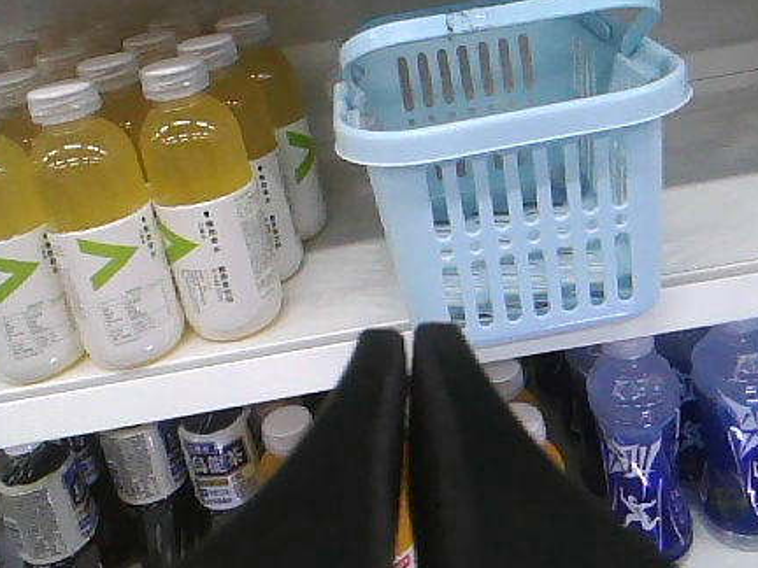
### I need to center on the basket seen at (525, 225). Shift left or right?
right

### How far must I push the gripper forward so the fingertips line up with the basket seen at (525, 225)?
33.2cm

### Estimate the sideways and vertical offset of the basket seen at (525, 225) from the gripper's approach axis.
right 7.0cm / down 13.3cm

